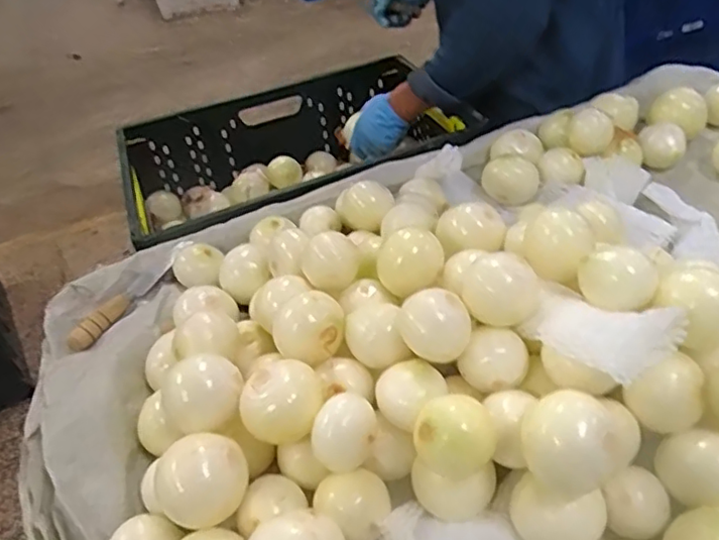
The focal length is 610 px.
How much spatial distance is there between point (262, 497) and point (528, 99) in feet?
2.503

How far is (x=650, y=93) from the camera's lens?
1013mm

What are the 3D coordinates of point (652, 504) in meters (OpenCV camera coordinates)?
(0.256, 0.204, 0.527)

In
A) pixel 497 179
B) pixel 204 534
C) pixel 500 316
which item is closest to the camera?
pixel 204 534

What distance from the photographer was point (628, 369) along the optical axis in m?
0.486

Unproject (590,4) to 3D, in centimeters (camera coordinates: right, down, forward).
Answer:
(37.1, -42.5, 97.6)

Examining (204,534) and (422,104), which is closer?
(204,534)

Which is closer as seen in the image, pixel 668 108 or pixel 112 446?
pixel 112 446

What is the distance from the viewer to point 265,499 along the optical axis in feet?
1.820

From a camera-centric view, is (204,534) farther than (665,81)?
No

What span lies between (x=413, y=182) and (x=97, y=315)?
46.5cm

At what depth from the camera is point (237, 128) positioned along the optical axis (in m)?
1.237

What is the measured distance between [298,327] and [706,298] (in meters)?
0.378

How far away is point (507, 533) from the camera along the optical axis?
0.541 metres

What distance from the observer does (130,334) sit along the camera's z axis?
73.4 cm

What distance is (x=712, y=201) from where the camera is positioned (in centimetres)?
86.5

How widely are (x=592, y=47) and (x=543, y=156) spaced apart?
24.6cm

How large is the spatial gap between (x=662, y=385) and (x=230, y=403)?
394mm

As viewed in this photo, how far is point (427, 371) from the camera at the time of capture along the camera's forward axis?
0.576 metres

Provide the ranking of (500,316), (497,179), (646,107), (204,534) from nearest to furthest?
(204,534) → (500,316) → (497,179) → (646,107)

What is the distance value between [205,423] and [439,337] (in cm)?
23.3

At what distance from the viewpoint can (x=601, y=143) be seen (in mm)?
913

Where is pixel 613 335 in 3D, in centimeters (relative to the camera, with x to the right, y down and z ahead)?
(21.5, 5.6, 51.3)
